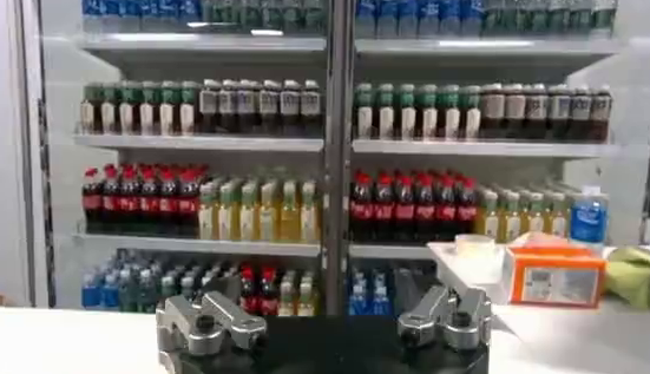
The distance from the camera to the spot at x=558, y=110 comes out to 1.3 meters.
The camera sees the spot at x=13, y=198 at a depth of 2.0 meters.
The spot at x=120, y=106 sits 1.4 meters from the camera.
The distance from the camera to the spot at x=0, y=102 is 2.0 meters.
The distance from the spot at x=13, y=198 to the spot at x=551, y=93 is 2.6 meters.
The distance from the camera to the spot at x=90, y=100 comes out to 1.4 meters.
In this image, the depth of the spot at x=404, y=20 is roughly 1.4 meters.
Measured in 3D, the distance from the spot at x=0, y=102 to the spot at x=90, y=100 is 1.1 meters.
